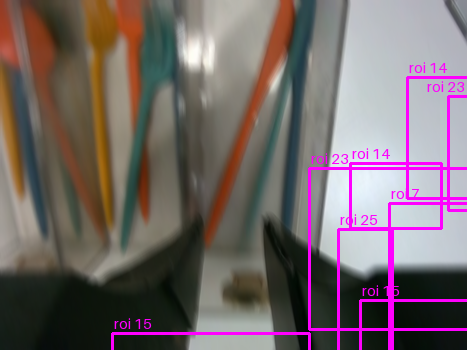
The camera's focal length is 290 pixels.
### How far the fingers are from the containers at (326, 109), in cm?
11.0

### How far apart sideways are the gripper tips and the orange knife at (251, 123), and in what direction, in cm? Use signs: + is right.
+1.3

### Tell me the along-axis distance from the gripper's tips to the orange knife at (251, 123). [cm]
8.2

